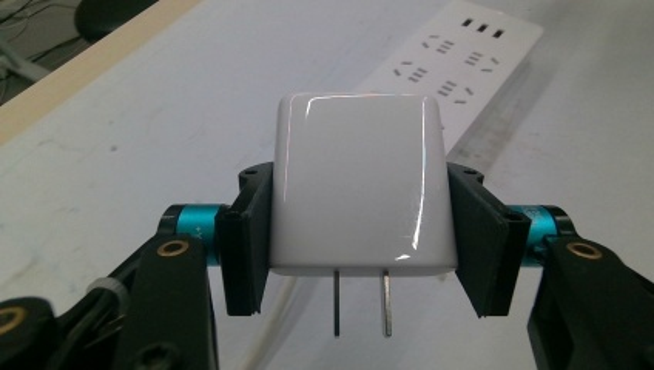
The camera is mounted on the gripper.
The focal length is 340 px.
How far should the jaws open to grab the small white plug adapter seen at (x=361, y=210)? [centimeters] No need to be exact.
5cm
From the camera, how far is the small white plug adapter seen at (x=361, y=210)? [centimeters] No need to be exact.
10cm
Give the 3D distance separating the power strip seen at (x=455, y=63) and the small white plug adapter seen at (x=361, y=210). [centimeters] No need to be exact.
22cm
